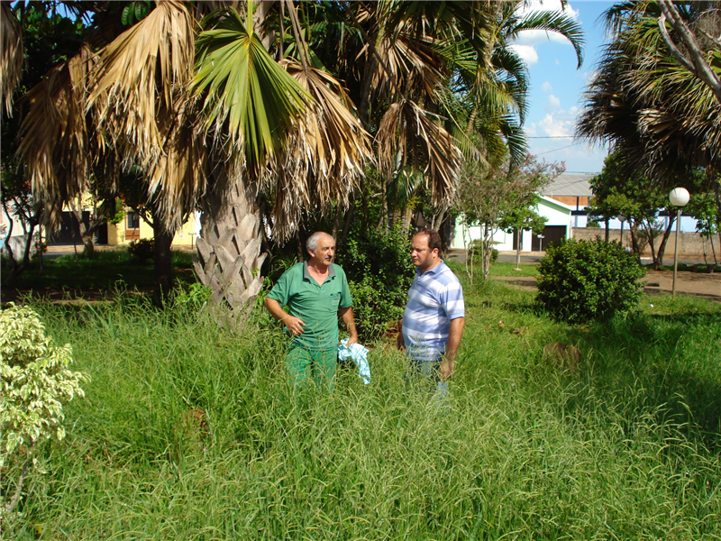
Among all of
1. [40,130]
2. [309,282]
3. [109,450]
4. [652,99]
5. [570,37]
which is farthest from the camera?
[570,37]

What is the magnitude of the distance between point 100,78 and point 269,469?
3961mm

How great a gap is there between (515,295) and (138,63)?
9.95 meters

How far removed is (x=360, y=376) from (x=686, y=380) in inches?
125

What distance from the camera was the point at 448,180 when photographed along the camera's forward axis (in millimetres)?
6602

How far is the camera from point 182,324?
15.6 ft

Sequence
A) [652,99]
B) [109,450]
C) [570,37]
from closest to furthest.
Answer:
[109,450] → [652,99] → [570,37]

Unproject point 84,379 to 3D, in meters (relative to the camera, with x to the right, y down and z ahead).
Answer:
(-1.42, 0.56, 2.94)

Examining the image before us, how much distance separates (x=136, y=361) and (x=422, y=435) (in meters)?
2.34

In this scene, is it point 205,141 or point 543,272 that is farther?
point 543,272

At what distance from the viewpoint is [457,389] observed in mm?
4188

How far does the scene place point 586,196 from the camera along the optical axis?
58.2m

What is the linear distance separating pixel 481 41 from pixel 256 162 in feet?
10.8

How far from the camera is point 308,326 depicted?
4.38 m

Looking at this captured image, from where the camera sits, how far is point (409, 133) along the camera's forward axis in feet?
22.5

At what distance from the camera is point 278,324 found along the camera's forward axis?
5.43 m

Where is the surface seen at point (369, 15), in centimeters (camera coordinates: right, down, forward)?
(11, -331, 746)

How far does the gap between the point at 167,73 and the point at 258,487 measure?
376 cm

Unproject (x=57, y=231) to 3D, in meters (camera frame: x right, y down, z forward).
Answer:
(-3.11, -0.40, 5.88)

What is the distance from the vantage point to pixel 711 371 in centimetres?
552

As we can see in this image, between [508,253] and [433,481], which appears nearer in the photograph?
[433,481]

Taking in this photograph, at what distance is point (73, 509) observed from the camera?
9.31 ft

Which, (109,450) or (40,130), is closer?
(109,450)
